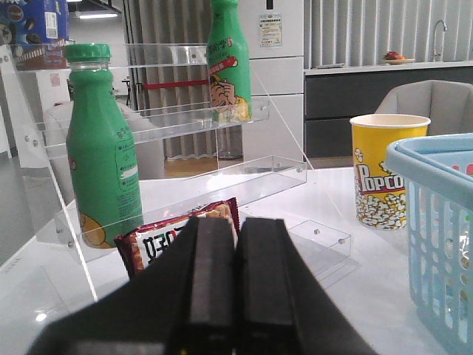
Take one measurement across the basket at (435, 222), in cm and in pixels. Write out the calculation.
Physical span ≈ 20.3 cm
Edge pixels: (427, 137), (427, 329)
Span in pixels = 329 - 137 = 192 px
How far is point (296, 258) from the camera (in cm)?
9.3
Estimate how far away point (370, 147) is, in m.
0.57
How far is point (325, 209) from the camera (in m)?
0.70
